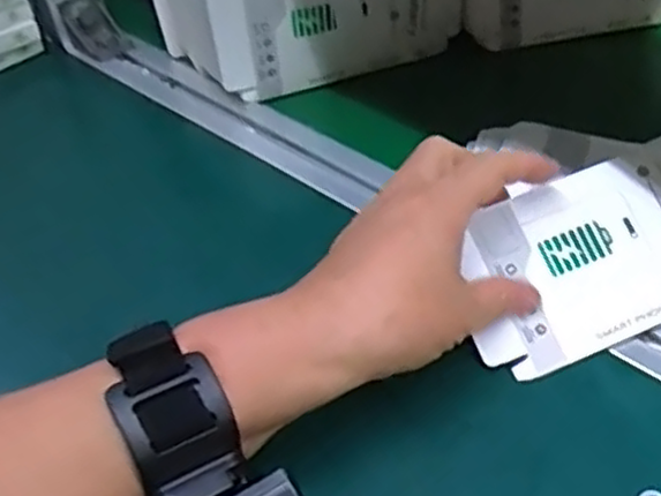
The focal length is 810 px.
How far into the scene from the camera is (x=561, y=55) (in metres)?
0.60

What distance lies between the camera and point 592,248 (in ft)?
1.29

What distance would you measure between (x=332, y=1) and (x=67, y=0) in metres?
0.20

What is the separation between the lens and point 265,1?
1.698 ft

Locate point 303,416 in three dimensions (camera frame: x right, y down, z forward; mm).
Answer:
(-9, 69, 336)

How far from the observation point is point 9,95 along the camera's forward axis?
24.11 inches

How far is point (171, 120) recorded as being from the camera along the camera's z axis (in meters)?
0.58

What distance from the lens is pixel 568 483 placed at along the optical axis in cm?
32.8

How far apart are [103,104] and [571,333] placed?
0.38m

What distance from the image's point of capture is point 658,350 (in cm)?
37.6

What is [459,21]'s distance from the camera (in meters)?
0.58

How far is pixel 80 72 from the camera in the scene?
623 mm

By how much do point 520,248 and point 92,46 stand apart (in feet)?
1.24

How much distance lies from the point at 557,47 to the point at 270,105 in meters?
0.22

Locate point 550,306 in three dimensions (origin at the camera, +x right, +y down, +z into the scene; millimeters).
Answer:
(107, 28, 381)

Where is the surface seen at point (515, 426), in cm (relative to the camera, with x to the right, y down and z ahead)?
(8.2, 7.9, 35.1)
